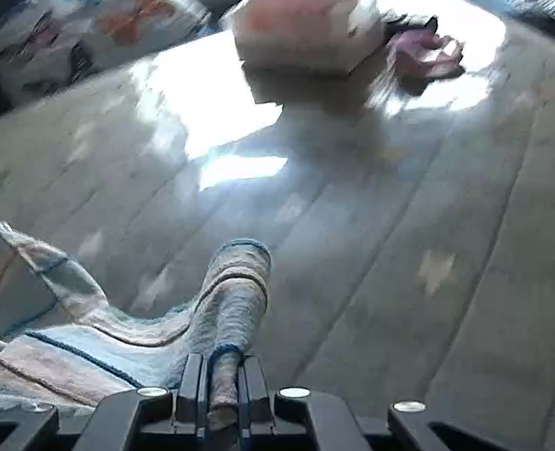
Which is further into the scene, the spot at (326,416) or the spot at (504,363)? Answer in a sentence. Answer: The spot at (504,363) is deeper.
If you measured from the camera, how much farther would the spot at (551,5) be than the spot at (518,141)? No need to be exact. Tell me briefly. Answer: About 972mm further away.
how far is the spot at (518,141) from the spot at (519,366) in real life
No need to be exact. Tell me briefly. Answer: approx 167mm
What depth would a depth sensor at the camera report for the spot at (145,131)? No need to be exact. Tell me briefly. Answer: About 431mm.
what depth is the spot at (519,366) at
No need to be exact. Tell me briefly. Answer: 195mm from the camera.
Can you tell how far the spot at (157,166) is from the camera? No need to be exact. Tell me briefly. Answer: Approximately 381mm.
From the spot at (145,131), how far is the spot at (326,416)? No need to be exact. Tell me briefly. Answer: About 382mm.
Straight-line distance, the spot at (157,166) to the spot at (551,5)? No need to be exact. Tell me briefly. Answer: Roughly 1390mm.
